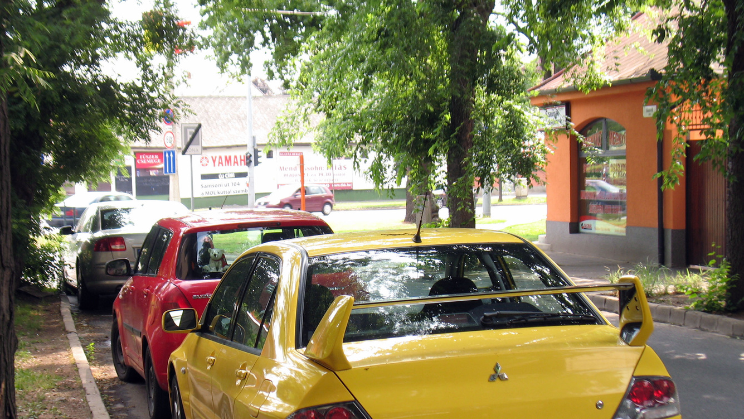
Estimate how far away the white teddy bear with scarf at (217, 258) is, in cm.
790.2
